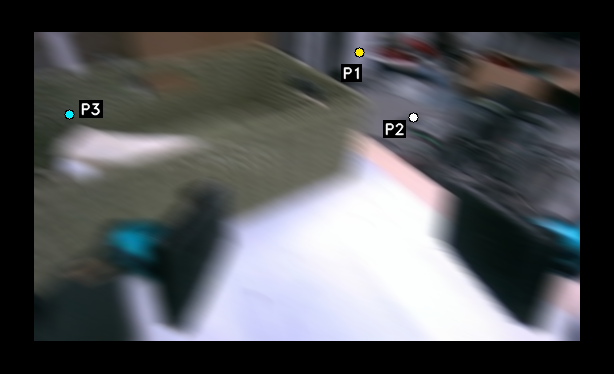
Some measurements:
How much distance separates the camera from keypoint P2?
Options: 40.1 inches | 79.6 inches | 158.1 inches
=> 79.6 inches
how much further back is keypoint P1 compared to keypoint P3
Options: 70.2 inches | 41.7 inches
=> 70.2 inches
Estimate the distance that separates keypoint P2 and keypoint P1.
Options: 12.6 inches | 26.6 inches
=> 26.6 inches
